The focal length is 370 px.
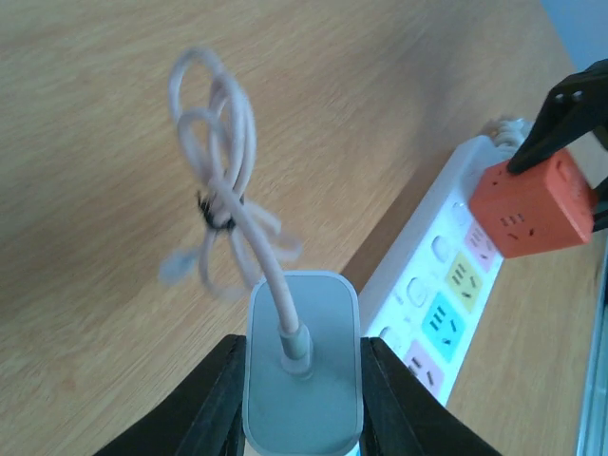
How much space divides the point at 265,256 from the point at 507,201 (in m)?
0.25

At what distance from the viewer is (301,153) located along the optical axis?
0.25 meters

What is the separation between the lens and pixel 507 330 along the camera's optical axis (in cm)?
33.7

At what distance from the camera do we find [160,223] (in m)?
0.18

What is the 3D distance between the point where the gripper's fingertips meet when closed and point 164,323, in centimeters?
10.4

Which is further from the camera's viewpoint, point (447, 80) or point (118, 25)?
point (447, 80)

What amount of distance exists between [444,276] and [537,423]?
0.20 meters

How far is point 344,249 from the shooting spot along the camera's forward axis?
249mm

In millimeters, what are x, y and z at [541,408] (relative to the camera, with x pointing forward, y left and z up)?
(338, -221, -168)

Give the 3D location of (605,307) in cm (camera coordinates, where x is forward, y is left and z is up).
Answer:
(47.2, -39.1, -10.5)

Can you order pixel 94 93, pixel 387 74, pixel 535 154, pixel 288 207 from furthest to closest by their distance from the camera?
1. pixel 387 74
2. pixel 535 154
3. pixel 288 207
4. pixel 94 93

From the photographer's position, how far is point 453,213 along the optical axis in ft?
0.91

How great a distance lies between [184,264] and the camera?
18.6 centimetres

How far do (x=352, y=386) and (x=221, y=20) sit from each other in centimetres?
23.4

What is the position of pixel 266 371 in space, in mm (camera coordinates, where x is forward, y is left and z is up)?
(86, 8, -34)

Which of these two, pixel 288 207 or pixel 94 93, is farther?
pixel 288 207

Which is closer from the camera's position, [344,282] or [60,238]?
[344,282]

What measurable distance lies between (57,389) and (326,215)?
16.8 centimetres

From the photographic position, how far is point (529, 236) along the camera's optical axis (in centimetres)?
27.2

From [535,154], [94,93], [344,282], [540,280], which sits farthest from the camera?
[540,280]

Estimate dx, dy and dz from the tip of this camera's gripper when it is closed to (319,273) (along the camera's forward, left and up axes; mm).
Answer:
(0, -4, 22)

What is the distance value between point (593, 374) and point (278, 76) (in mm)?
458

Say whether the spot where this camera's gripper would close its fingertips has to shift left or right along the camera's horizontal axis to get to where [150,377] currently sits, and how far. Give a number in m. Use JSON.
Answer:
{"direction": "left", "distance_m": 0.069}

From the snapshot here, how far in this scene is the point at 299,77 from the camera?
0.26 meters

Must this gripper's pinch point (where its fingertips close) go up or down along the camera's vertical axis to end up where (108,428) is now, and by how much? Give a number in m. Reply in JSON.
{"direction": "down", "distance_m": 0.051}

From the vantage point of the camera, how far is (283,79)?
0.25m

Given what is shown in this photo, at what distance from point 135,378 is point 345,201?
16.5 cm
